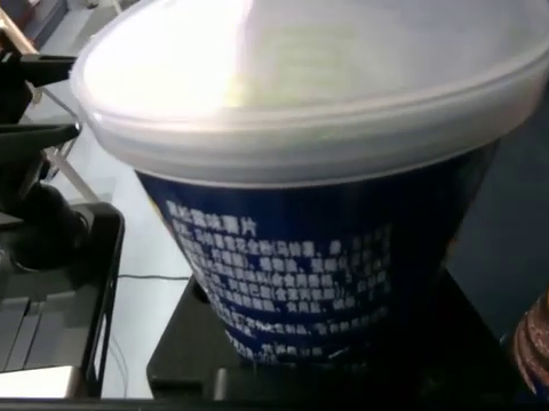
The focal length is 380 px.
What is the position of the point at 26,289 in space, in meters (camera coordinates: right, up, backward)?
(-0.283, -0.096, -0.428)

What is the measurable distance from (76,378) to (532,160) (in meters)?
0.455

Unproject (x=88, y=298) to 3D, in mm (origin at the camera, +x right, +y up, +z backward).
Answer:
(-208, -104, -418)

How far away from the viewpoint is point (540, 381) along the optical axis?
16.1 cm

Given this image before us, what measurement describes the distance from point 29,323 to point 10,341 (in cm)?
2.3

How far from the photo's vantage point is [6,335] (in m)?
0.400

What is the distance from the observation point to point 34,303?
0.419m

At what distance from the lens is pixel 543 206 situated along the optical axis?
0.266 m

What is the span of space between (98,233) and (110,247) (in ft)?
0.081

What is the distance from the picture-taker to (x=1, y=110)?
32.1 cm

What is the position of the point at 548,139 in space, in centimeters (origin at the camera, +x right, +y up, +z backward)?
(22.2, 5.3, -29.8)

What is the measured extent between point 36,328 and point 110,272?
0.092 m

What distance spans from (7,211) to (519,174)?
1.497 feet

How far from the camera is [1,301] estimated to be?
42.5cm

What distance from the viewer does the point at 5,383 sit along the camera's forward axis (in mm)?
368

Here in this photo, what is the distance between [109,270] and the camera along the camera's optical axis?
1.450ft

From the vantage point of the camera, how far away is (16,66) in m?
0.347
